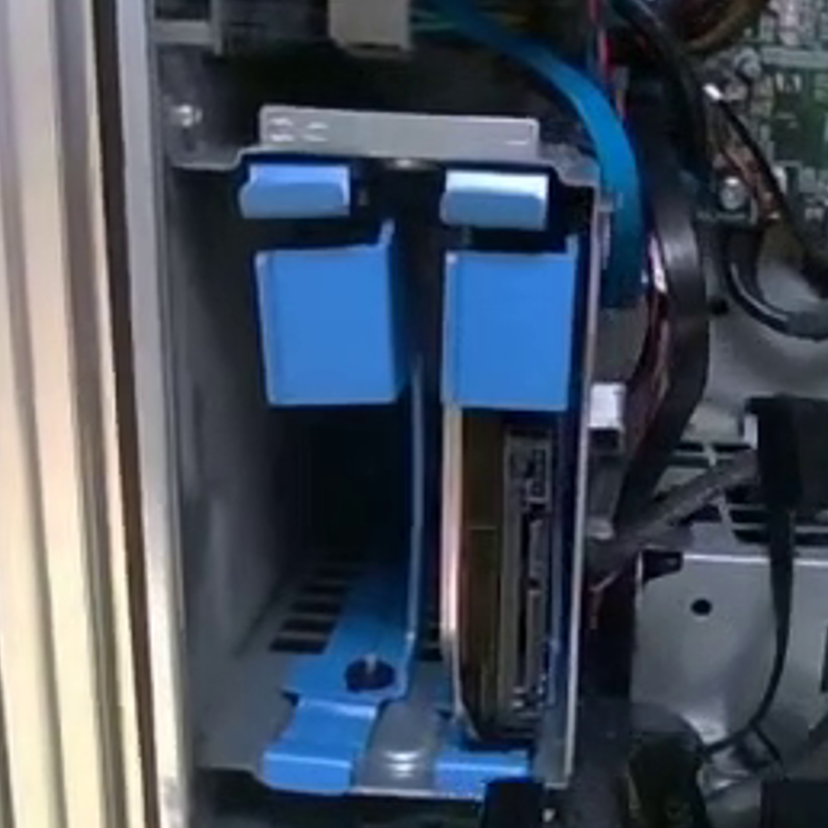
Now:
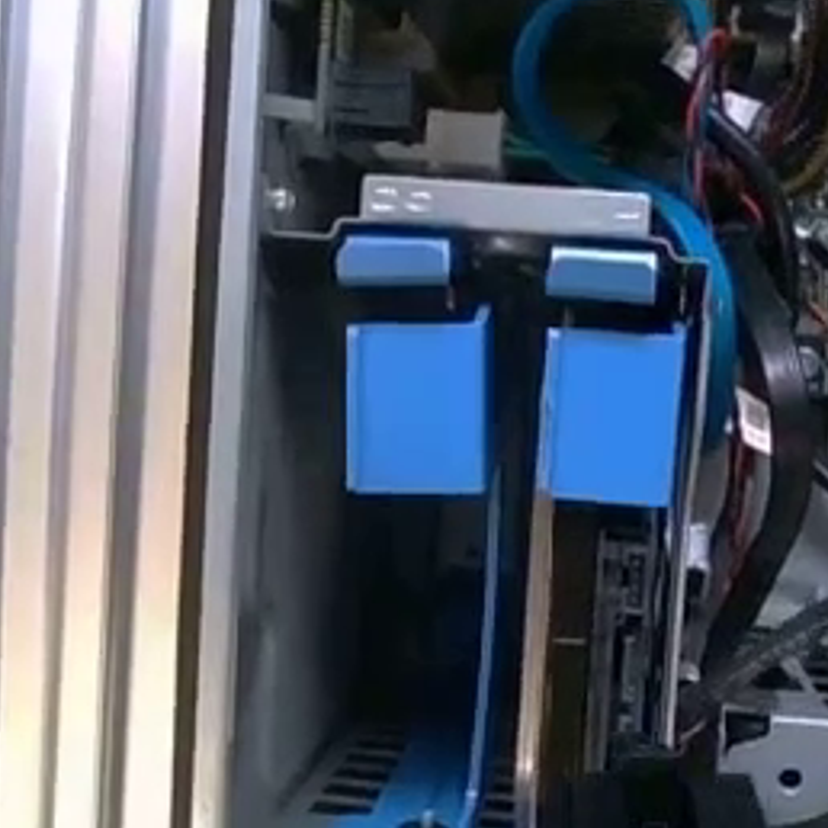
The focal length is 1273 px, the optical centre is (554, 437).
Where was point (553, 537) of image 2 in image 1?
[462, 439]
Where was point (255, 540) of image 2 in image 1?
[189, 443]
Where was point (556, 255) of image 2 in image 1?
[451, 182]
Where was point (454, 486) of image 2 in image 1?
[367, 396]
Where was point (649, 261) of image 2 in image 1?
[540, 188]
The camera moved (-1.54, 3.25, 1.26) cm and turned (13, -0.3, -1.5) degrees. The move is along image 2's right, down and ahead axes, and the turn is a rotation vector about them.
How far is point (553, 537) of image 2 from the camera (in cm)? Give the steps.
Same point in image 1: (462, 439)
Lens distortion: small
Without the rotation = (462, 439) rotated by (-13, 0.3, 1.5) degrees = (462, 730)
Disparity in y = 730 - 537 = 193 px
Pixels from centre = 730 - 437 = 293 px
Depth = (focal length * move down - pixels from centre * move ahead) / disparity = (1273 * 3.25 - 293 * 1.26) / 193 = (4137.25 - 369.18) / 193 = 3768.07 / 193 = 19.5 cm
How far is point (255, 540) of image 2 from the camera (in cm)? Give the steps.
Same point in image 1: (189, 443)
Lens distortion: small
Without the rotation = (189, 443) rotated by (-13, 0.3, 1.5) degrees = (183, 727)
Disparity in y = 727 - 540 = 187 px
Pixels from centre = 727 - 437 = 290 px
Depth = (focal length * move down - pixels from centre * move ahead) / disparity = (1273 * 3.25 - 290 * 1.26) / 187 = (4137.25 - 365.4) / 187 = 3771.85 / 187 = 20.2 cm
